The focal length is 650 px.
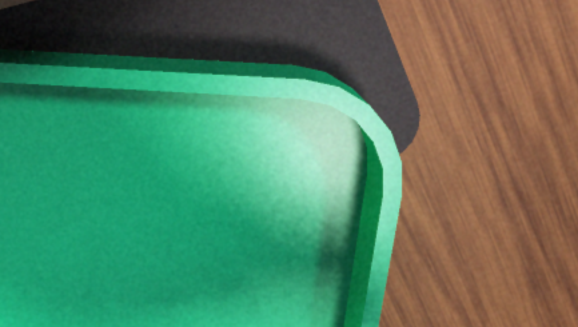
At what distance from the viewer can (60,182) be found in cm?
16.4

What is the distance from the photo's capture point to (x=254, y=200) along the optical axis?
0.171 m

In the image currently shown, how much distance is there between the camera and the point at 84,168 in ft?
0.537

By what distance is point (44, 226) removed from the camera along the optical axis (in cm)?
16.7

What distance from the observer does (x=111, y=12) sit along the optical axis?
0.513 feet

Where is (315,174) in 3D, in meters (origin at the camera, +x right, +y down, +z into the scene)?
(0.007, 0.003, 0.170)

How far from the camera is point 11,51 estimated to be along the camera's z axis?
0.505 ft

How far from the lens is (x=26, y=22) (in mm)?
155

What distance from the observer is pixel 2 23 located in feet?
0.505

